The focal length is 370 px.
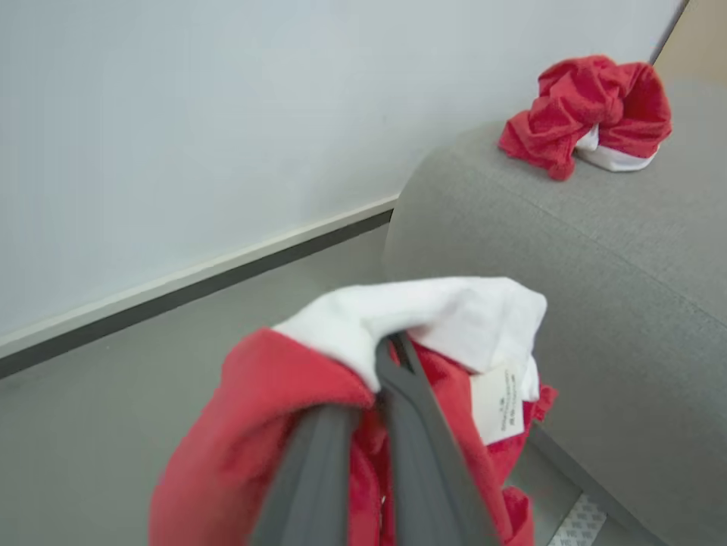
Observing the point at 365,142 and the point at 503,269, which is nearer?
the point at 503,269

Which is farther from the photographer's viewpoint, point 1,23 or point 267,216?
point 267,216

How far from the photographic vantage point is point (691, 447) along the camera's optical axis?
0.319 m

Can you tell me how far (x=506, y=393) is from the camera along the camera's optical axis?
0.121m

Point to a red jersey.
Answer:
[238,425]

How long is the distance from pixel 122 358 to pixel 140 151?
0.320 metres

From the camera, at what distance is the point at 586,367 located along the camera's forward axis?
14.73 inches

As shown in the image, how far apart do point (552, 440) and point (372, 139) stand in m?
0.580

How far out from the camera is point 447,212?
46.3 centimetres

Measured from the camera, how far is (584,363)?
0.376 meters

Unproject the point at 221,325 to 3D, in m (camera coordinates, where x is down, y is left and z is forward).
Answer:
(0.091, 0.246, 0.634)

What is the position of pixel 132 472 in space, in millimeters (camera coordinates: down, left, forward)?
(257, 297, 451)

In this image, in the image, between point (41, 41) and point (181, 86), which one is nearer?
point (41, 41)

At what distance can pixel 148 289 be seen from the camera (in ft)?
1.906

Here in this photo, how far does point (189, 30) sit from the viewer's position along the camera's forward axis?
0.424 metres

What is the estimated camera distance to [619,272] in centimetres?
34.9

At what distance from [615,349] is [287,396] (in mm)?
381

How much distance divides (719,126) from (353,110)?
544 millimetres
